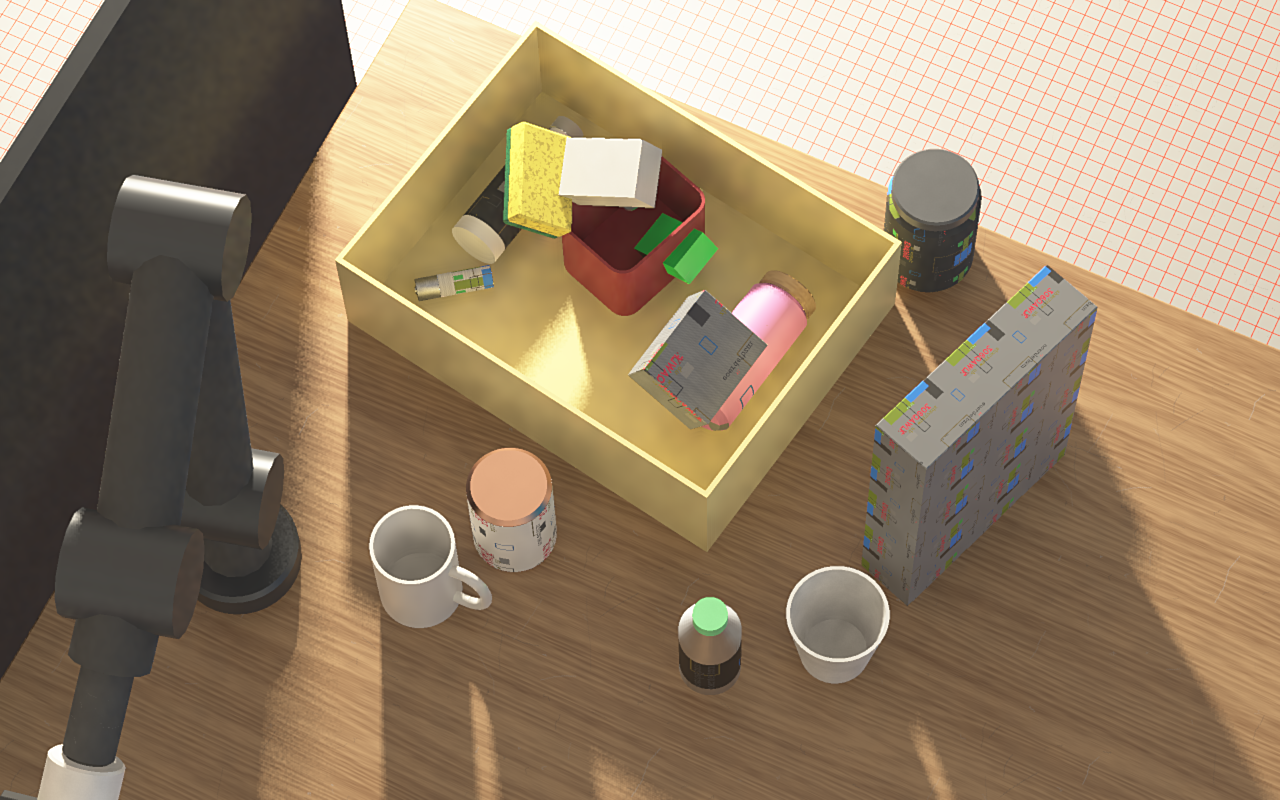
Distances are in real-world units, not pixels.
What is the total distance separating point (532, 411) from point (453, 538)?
15.5 centimetres

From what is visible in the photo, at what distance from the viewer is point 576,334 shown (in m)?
3.163

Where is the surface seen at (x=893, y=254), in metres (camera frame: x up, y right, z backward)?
(0.128, 0.223, -3.065)

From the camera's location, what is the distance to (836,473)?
3103 mm

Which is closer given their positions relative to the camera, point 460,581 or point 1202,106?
point 460,581

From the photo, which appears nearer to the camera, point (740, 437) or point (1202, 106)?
point (740, 437)

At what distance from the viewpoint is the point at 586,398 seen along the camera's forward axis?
3.136 meters

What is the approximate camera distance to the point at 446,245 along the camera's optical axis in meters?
3.205

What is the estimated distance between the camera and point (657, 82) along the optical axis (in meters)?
4.102

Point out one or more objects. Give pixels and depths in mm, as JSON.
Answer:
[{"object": "bin", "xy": [617, 236], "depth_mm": 3202}, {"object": "can", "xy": [511, 509], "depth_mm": 2974}]

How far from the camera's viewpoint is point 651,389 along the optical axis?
3.035 metres

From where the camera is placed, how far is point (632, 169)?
3.070m

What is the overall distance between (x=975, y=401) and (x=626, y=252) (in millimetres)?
500

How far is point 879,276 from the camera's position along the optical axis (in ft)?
10.055

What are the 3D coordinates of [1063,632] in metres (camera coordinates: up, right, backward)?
(-0.203, 0.369, -3.034)

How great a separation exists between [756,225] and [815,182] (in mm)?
72

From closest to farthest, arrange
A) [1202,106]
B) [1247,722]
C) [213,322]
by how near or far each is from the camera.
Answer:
[213,322] → [1247,722] → [1202,106]

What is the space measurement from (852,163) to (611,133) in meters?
0.845
